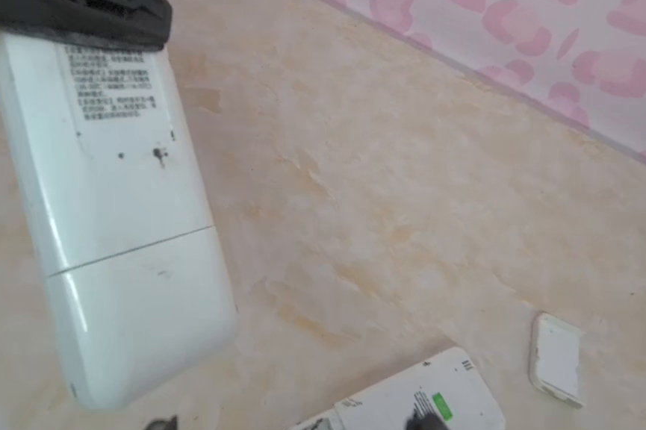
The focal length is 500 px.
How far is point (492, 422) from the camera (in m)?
0.32
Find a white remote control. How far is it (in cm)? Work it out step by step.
Location: (113, 208)
Opposite edges: (79, 46), (158, 384)
Apparent span = √((158 - 79)² + (384 - 46)²) = 347 px
Actual span ≈ 9.2 cm
Distance from the camera = focal length · actual span / apparent span = 500 · 9.2 / 347 = 13.3 cm
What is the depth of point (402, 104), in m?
0.52
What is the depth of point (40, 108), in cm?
13.4
